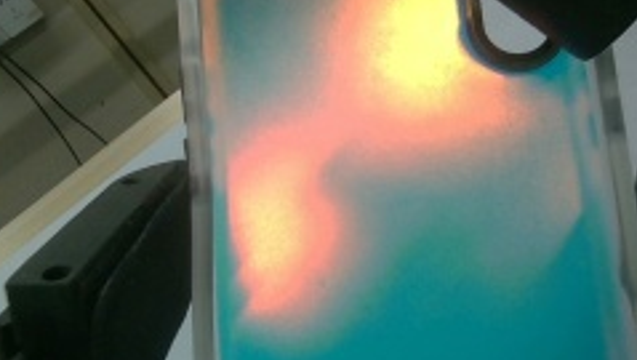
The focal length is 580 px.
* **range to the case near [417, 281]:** 8.4 cm.
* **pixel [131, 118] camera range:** 147.1 cm.
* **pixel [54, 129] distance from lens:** 137.6 cm.
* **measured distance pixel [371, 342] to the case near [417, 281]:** 1.1 cm.
